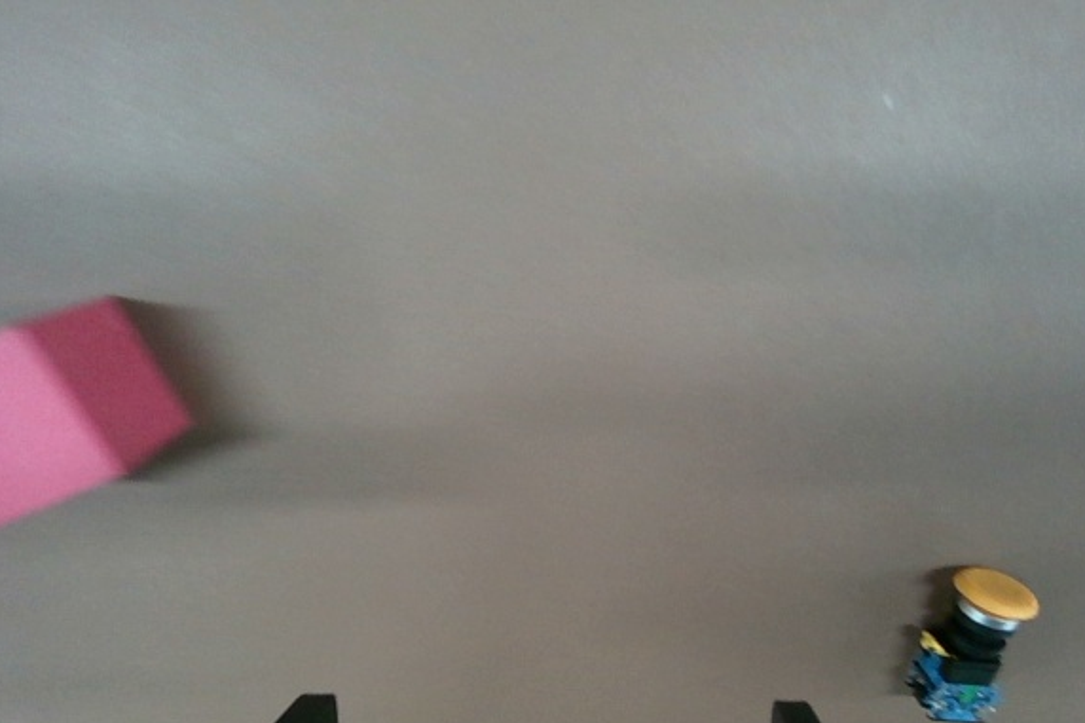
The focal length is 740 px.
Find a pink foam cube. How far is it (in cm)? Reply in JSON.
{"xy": [84, 407], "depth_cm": 25.5}
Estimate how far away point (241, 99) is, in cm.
27.2
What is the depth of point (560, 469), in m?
0.339
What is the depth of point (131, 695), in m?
0.369
